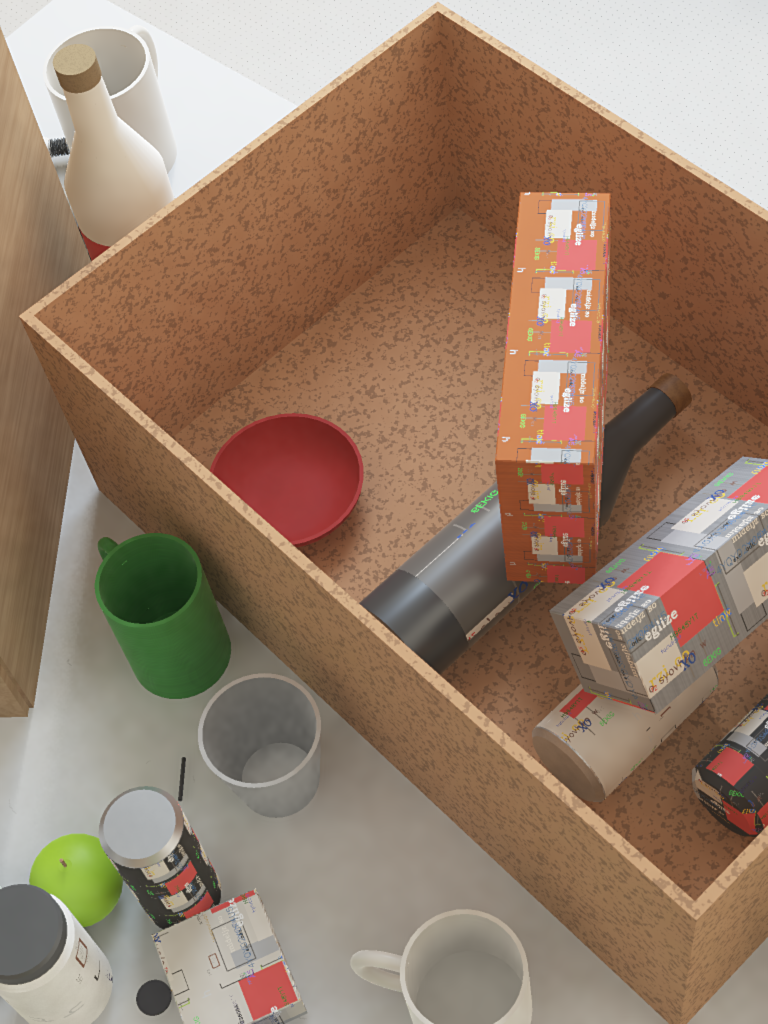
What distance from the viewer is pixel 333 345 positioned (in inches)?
54.48

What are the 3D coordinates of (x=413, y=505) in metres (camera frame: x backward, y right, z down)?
(-1.294, 0.023, -0.005)

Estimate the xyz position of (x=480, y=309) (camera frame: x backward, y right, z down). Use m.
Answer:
(-1.388, 0.079, -0.166)

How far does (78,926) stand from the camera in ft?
3.464

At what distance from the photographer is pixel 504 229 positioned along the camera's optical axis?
1410 millimetres

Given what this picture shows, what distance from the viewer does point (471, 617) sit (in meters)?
1.174

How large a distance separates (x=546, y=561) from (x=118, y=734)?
337 millimetres

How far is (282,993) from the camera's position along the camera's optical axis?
1078mm

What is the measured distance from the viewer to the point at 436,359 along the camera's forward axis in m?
1.365

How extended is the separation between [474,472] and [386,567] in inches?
4.15

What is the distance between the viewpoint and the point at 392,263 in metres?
1.423

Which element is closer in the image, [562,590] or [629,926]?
[629,926]

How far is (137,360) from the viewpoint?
1260mm

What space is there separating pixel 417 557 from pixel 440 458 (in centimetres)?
14.5

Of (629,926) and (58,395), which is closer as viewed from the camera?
(629,926)

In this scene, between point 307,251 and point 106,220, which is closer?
point 106,220

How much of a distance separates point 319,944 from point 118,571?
291 mm
